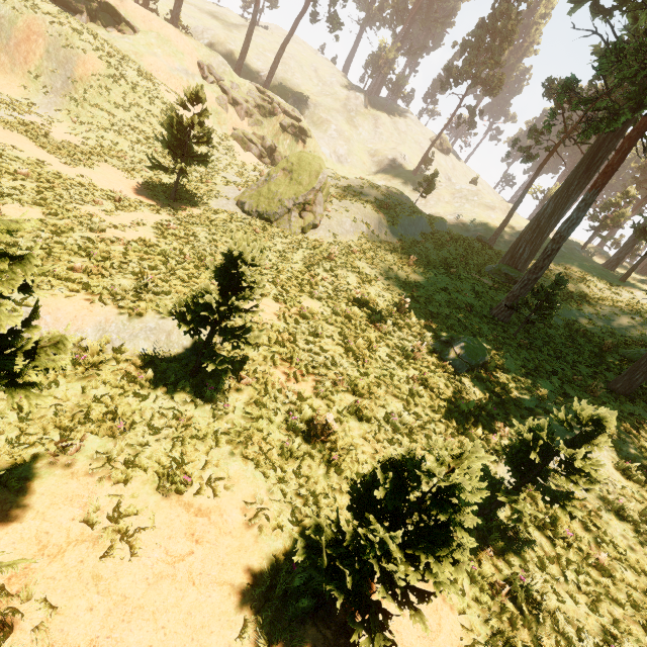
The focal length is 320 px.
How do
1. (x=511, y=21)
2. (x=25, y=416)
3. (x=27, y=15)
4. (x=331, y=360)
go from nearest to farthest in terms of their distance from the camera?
(x=25, y=416) < (x=331, y=360) < (x=27, y=15) < (x=511, y=21)

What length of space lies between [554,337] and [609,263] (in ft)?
79.5

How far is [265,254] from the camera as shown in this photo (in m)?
6.43

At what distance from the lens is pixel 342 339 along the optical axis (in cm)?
1103

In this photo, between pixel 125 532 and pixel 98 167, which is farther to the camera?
pixel 98 167

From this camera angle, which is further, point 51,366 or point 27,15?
point 27,15

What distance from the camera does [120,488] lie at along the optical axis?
527 centimetres

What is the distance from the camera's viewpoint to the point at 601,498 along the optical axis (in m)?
8.40

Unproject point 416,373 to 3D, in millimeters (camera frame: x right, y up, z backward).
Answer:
(3074, -1663, -10750)

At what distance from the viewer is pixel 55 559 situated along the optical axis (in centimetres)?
430

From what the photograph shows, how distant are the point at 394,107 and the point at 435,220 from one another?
60848 mm

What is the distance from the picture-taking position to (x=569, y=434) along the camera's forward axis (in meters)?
10.1

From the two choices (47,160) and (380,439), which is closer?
(380,439)

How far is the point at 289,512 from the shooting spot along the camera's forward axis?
5.95 meters

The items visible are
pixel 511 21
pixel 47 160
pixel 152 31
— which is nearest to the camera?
pixel 47 160

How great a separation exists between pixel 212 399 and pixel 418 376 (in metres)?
6.33

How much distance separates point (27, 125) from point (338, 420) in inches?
954

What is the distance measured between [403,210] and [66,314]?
25400mm

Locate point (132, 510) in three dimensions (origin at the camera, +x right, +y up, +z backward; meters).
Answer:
(-2.98, -2.92, -5.07)

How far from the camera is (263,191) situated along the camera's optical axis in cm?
1997

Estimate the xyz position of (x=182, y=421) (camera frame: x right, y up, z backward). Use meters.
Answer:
(-2.84, -1.96, -6.52)

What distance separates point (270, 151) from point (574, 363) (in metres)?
38.1

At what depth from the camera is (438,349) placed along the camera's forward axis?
1211 centimetres
